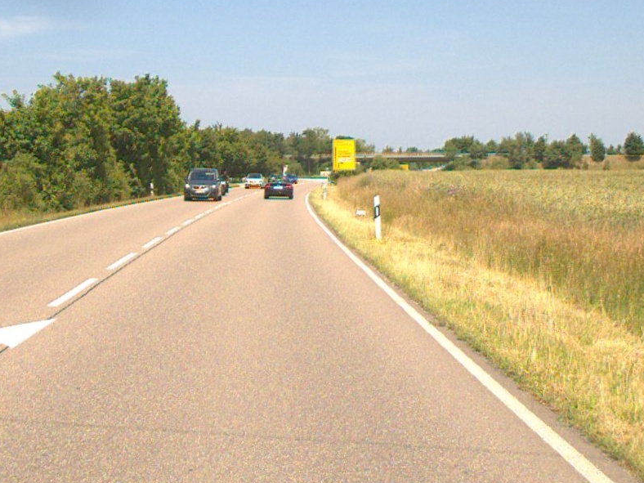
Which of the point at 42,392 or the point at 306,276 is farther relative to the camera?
the point at 306,276

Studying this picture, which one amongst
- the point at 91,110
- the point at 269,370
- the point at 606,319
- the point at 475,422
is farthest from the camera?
the point at 91,110

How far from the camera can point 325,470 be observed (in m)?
6.89

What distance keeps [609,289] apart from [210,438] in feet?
31.9

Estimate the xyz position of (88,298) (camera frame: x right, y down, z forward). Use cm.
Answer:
(-280, 65, 1583)

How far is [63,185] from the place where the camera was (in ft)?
178

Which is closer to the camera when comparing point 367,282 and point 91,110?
point 367,282

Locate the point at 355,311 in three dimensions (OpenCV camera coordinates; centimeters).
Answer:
(37, 74, 1486)

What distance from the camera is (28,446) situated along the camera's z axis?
288 inches

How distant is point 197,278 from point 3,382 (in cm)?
939

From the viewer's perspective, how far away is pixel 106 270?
66.0ft

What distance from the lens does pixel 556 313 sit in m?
15.5

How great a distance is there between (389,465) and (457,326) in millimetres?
6515

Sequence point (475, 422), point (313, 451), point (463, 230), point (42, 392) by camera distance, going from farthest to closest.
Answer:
1. point (463, 230)
2. point (42, 392)
3. point (475, 422)
4. point (313, 451)

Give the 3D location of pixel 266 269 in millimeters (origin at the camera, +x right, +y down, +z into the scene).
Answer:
(-884, 422, 20948)

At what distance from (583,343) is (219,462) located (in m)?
5.68

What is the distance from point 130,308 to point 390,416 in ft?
22.4

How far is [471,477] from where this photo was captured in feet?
22.2

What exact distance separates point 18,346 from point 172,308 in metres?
3.49

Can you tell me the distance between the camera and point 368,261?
23441 millimetres

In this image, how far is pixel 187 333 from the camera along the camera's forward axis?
41.4 ft

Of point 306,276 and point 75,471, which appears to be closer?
point 75,471

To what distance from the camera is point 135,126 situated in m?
78.5
